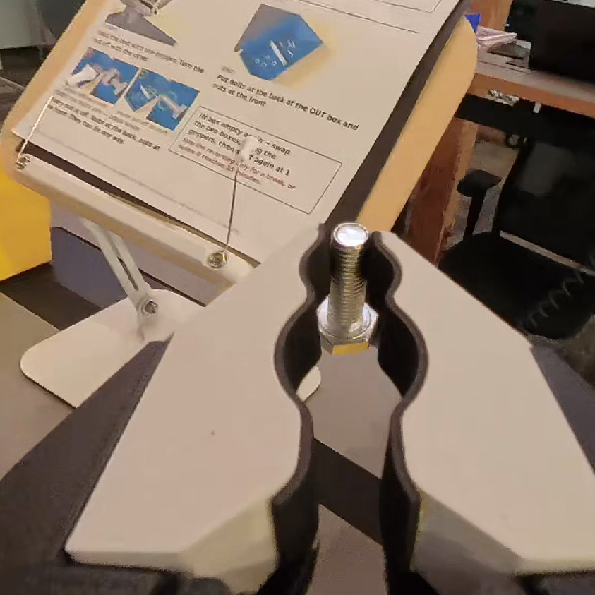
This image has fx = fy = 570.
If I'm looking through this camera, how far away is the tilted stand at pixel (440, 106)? Roughly 34.6 cm from the viewpoint.
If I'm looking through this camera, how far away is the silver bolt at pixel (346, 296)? Roughly 14.4 cm from the viewpoint.
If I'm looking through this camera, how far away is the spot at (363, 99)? Roughly 36.4 cm from the viewpoint.
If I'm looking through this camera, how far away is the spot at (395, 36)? Roughly 36.9 cm from the viewpoint.
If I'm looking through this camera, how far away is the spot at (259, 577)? Roughly 7.4 cm from the viewpoint.
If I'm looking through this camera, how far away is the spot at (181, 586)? Roughly 6.4 cm from the viewpoint.
